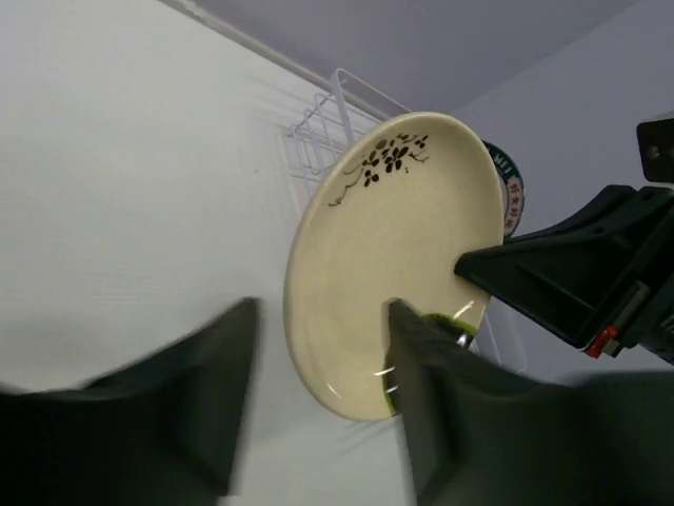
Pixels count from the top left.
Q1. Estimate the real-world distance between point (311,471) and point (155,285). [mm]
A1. 227 mm

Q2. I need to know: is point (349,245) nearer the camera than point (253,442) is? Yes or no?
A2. Yes

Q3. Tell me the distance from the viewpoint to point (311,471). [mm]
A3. 392 mm

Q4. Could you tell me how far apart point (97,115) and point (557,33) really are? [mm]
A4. 737 mm

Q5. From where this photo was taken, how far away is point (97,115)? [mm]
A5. 345 mm

